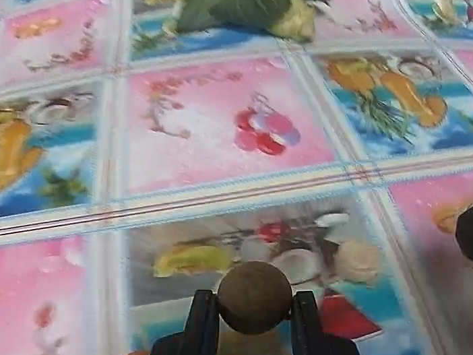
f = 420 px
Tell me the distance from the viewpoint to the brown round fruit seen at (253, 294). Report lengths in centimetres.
Measured from the camera, the brown round fruit seen at (253, 294) is 11.3 centimetres away.
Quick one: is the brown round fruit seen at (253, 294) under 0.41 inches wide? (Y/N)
N
